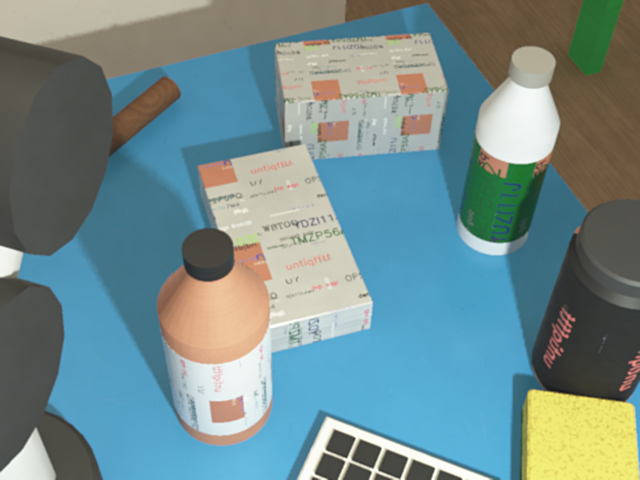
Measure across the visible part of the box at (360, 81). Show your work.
True size ≈ 10.1 cm
Edge pixels: (358, 38), (366, 154)
Size in pixels = √((366 - 358)² + (154 - 38)²) = 116 px
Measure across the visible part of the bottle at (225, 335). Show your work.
True size ≈ 6.7 cm
Edge pixels: (162, 338), (270, 334)
Size in pixels = √((270 - 162)² + (338 - 334)²) = 108 px
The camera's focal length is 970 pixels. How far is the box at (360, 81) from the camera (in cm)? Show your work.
Depth = focal length · true size / size in pixels = 970 · 10.1 / 116 = 84.5 cm
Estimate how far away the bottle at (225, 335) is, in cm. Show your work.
Depth = focal length · true size / size in pixels = 970 · 6.7 / 108 = 60.2 cm
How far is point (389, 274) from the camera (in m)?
0.77
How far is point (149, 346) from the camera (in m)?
0.72
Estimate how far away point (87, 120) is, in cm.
47.6
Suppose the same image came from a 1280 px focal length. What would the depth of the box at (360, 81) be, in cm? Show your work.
Depth = focal length · true size / size in pixels = 1280 · 10.1 / 116 = 111.4 cm
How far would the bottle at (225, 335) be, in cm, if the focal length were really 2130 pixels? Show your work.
Depth = focal length · true size / size in pixels = 2130 · 6.7 / 108 = 132.1 cm
